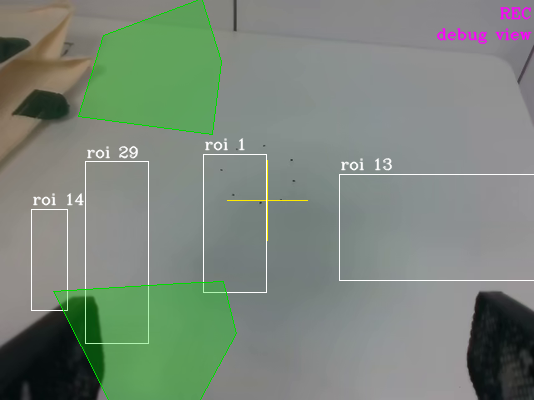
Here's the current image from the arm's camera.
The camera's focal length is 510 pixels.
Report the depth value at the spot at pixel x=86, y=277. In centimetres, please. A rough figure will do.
44 cm.
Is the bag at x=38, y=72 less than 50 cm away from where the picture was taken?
No.
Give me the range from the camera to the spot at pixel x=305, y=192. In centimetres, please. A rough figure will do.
51 cm.
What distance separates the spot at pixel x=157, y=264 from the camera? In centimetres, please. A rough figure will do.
45 cm.
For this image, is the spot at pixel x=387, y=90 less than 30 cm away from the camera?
No.
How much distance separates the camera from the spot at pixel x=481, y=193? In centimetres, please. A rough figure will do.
52 cm.
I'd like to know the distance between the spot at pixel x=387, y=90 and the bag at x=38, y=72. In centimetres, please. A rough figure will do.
42 cm.
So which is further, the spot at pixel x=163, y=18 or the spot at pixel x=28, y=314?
The spot at pixel x=163, y=18.
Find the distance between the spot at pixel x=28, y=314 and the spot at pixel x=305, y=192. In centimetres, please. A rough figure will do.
27 cm.
